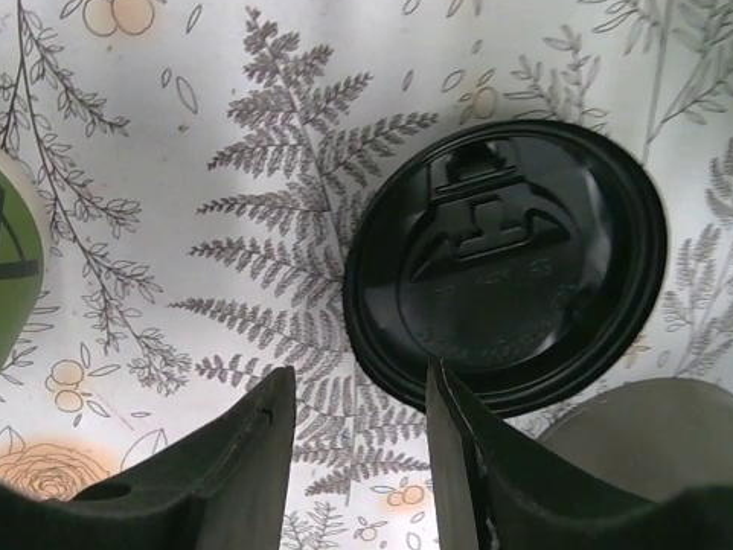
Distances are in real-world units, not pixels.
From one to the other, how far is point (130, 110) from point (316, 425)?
0.113 metres

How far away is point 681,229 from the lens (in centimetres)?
18.7

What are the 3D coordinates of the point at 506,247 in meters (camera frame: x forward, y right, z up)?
(0.172, 0.040, 0.008)

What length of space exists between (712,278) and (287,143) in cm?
14.4

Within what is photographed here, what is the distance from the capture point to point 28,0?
13.7 centimetres

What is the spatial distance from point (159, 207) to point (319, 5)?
2.63 inches

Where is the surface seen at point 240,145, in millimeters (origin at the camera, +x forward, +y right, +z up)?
(158, -33, 34)

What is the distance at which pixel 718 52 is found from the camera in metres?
0.164

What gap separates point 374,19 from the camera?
0.149m

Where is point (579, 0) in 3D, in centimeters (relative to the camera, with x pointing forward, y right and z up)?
(15.4, 5.5, 7.0)

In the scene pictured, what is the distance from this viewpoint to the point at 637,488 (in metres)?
0.177

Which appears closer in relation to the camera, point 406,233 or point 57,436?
point 406,233

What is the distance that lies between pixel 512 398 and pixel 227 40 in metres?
0.131

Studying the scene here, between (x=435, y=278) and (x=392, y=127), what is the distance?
0.146 ft

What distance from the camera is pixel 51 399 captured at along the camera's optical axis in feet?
0.596

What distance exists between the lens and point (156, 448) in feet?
0.639

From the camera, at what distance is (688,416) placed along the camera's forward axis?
0.193m

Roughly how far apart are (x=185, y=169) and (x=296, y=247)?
37mm

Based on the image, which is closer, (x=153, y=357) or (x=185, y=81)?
(x=185, y=81)

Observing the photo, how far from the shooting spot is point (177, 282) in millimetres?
171

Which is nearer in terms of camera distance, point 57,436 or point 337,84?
point 337,84
